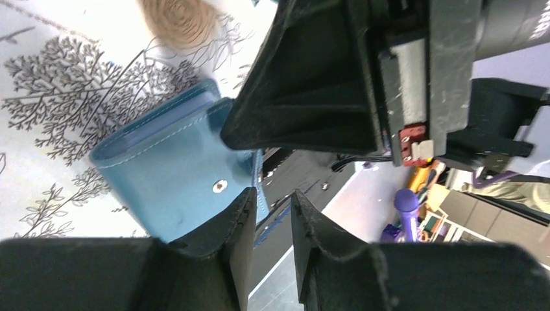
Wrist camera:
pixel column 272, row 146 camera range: 5.5 inches
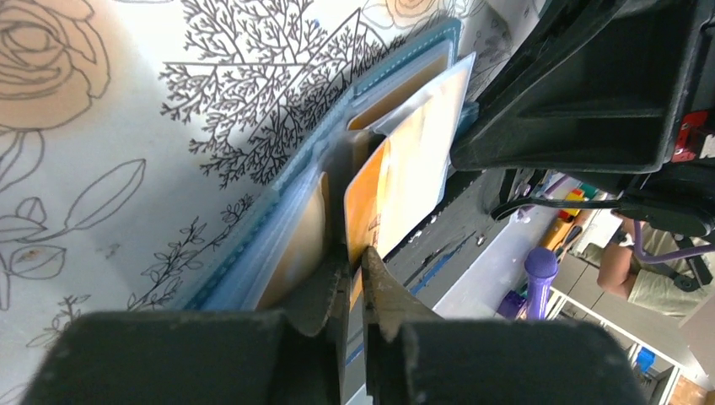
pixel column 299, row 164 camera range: 4.4 inches
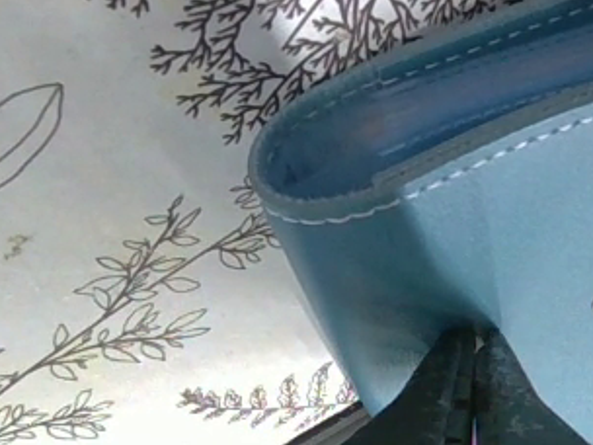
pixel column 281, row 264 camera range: 5.3 inches
